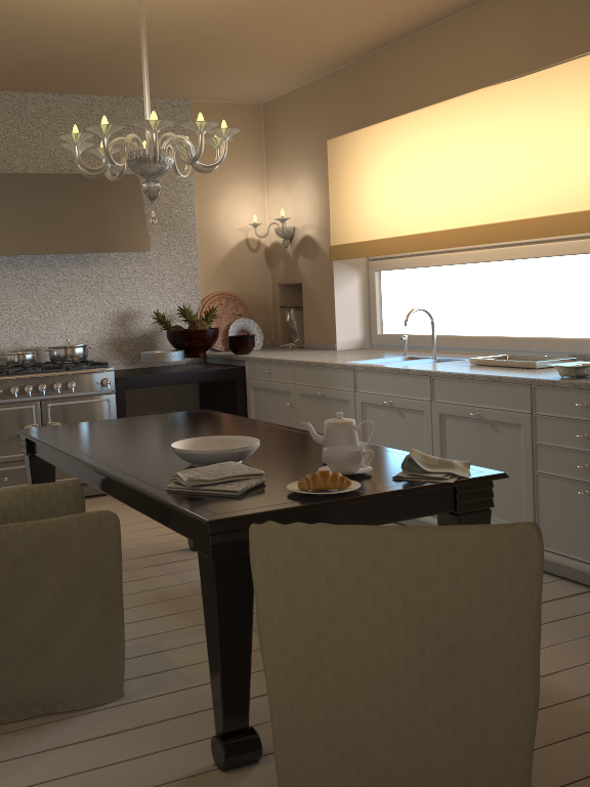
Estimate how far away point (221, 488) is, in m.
2.510
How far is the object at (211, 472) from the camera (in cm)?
255.8
